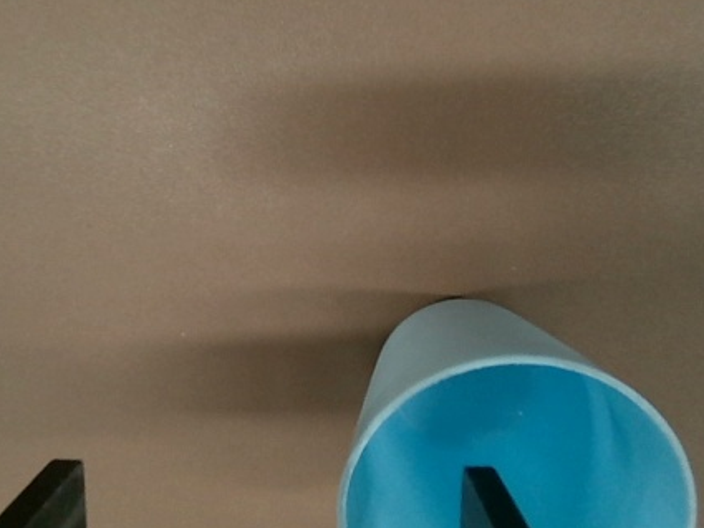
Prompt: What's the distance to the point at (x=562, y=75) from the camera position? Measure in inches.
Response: 8.1 in

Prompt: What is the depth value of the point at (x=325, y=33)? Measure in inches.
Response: 8.0 in

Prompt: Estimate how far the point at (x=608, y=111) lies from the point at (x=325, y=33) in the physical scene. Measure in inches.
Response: 3.7 in

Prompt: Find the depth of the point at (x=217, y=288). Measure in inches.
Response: 8.7 in

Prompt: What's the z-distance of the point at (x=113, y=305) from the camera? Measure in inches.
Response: 8.8 in

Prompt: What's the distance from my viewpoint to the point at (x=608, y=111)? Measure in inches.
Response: 8.2 in

